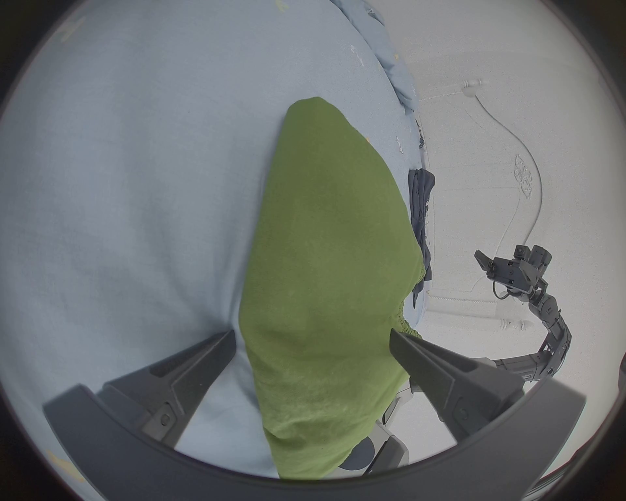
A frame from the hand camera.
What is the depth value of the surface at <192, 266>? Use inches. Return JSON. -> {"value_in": 2.5}
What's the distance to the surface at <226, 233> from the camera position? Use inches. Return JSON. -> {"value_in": 2.9}
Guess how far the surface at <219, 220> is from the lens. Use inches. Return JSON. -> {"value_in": 2.8}
